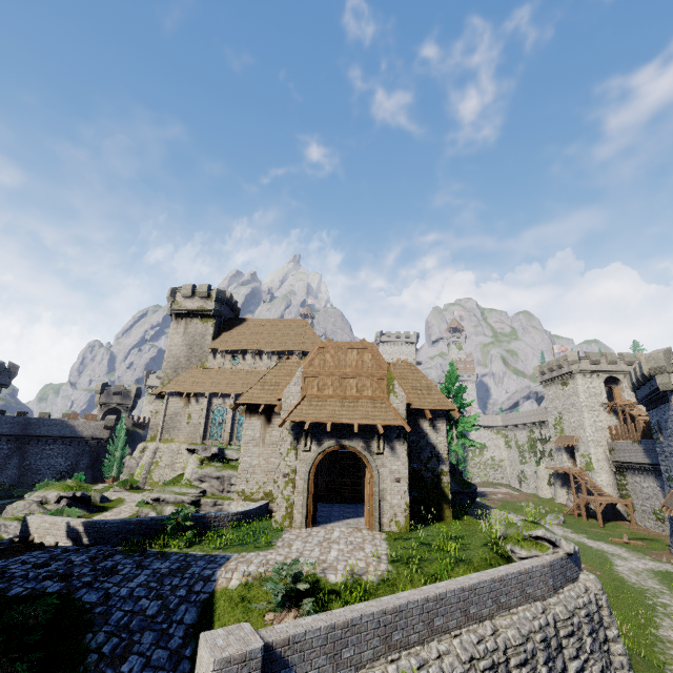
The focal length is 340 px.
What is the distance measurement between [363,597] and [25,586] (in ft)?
29.7

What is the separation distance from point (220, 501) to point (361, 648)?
55.8ft

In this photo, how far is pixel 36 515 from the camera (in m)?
13.4

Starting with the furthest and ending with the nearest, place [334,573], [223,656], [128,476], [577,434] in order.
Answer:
[577,434], [128,476], [334,573], [223,656]

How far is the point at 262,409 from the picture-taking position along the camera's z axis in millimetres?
19781

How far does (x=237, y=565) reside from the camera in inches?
420

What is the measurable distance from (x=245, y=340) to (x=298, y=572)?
37.4 meters

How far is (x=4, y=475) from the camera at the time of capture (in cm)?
4666

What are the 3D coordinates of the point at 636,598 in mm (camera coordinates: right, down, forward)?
(19238, 16812, 21562)

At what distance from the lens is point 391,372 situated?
17703 mm

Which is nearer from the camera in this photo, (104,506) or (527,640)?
(527,640)

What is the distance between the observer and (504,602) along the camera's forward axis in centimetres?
1067

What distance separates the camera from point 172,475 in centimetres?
3531

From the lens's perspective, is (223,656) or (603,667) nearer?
(223,656)

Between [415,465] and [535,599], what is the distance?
8.12 metres

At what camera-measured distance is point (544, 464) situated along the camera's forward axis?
64.6 metres

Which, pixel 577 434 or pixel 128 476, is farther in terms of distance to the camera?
pixel 577 434

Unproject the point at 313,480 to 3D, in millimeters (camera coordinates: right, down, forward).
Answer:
(-1106, 7025, 16469)

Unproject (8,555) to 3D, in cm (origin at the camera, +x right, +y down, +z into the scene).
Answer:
(-1048, 701, 1077)

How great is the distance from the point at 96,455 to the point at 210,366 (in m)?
28.3

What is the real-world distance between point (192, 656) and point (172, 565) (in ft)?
11.3

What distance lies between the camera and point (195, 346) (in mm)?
43938

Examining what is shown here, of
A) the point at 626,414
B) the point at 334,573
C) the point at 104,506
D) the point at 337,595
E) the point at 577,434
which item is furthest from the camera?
the point at 577,434
